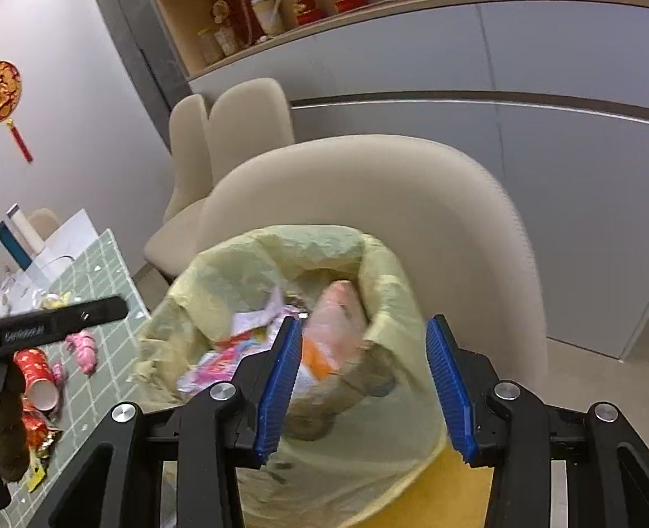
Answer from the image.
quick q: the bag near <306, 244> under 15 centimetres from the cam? No.
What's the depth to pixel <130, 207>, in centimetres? 205.6 centimetres.
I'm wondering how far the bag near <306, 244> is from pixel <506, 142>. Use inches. 20.9 inches.
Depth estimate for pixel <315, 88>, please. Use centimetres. 85.0 centimetres.
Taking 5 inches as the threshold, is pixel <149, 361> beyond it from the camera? Yes.
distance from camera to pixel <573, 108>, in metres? 0.443 metres.
